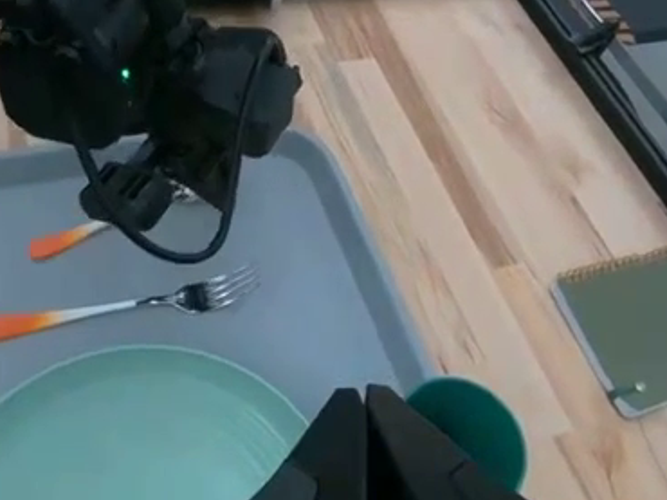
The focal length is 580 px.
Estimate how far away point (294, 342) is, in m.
0.456
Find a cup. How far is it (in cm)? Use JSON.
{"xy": [456, 403], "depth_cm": 35.3}
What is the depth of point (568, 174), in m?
0.591
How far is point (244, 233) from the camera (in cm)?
49.7
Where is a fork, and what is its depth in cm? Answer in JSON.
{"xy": [208, 295], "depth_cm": 46.1}
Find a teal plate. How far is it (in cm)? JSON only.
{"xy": [143, 435], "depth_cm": 39.3}
